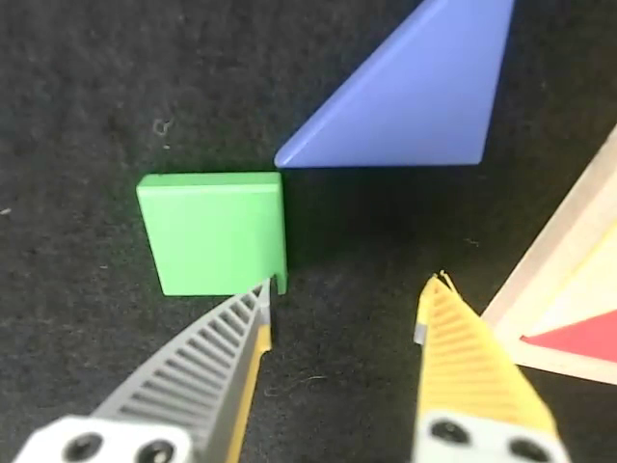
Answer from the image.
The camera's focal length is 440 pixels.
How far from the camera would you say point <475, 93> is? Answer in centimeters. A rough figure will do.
About 9 centimeters.
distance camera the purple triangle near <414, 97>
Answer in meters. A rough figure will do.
About 0.09 meters.
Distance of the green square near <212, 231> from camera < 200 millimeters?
Yes.
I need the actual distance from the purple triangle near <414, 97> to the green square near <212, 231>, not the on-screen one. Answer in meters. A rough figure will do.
About 0.06 meters.
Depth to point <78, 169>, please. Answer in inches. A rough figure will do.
About 4 inches.
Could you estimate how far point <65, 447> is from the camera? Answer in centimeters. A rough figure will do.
About 7 centimeters.
